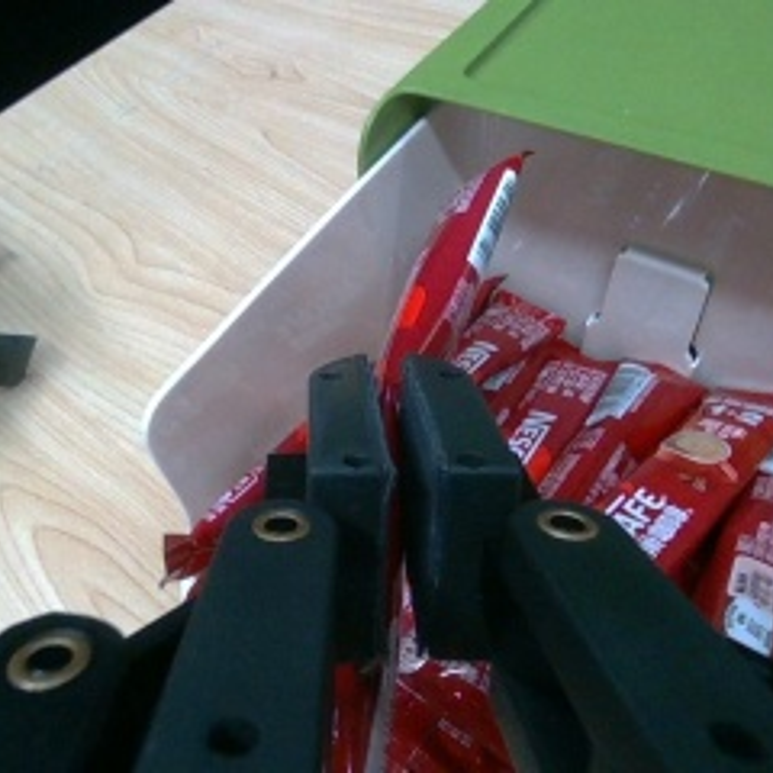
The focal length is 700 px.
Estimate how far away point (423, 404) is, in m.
0.09
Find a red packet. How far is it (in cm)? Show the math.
Pixel: (668, 504)
Opposite edges: (674, 434), (743, 487)
Size in pixels = √((743 - 674)² + (487 - 434)²) = 87 px
Physical size ≈ 2.0 cm
Depth = focal length · physical size / size in pixels = 700 · 2.0 / 87 = 16.1 cm
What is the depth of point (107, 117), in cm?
43.2
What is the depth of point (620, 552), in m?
0.07
